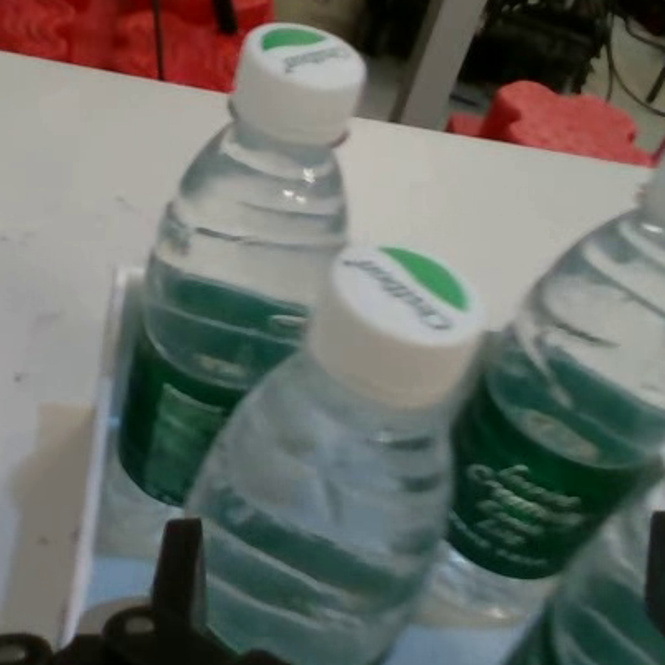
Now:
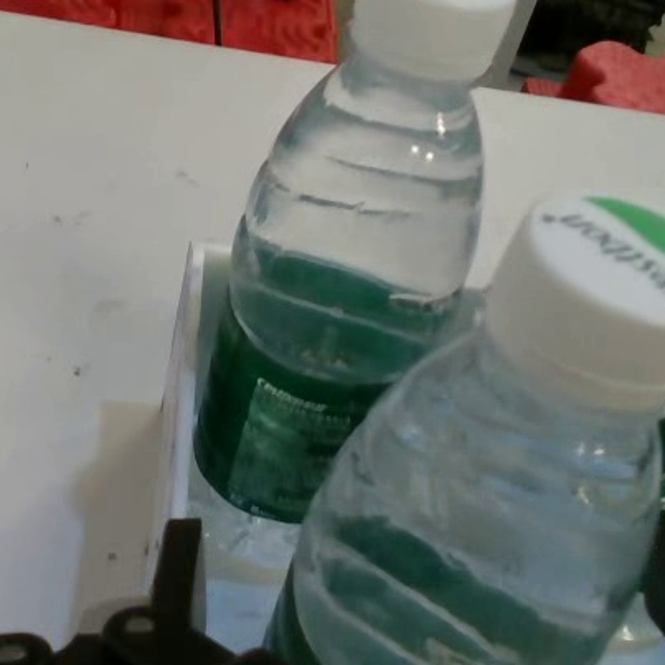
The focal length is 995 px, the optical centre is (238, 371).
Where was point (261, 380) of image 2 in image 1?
[167, 385]
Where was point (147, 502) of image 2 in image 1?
[78, 494]
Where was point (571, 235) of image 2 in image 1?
[363, 276]
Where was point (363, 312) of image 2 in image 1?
[250, 329]
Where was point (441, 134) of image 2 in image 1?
[310, 182]
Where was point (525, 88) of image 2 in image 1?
[450, 123]
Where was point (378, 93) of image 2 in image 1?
[259, 147]
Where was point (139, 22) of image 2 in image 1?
[90, 52]
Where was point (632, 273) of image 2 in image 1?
[404, 306]
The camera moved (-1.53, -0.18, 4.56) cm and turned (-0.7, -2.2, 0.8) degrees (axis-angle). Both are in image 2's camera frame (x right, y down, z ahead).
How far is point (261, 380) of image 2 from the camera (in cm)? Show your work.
Same point in image 1: (167, 385)
Lens distortion: small
With the camera's turn undone = (167, 385) rotated by (0.7, 2.2, -0.8) degrees = (205, 374)
Disparity in x = 205 − 261 = -56 px
Pixels from centre = 205 − 238 = -33 px
Depth = (focal length × move right − pixels from centre × move ahead) / disparity = (995 × (-1.53) − (-33) × 4.56) / (-56) = (-1522.35 − (-150.48)) / (-56) = -1371.87 / (-56) = 24.5 cm
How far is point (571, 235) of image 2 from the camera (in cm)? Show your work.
Same point in image 1: (363, 276)
Lens distortion: small
With the camera's turn undone = (363, 276) rotated by (0.7, 2.2, -0.8) degrees = (401, 261)
Disparity in x = 401 − 571 = -170 px
Pixels from centre = 401 − 238 = 163 px
Depth = (focal length × move right − pixels from centre × move ahead) / disparity = (995 × (-1.53) − 163 × 4.56) / (-170) = (-1522.35 − 743.28) / (-170) = -2265.63 / (-170) = 13.3 cm
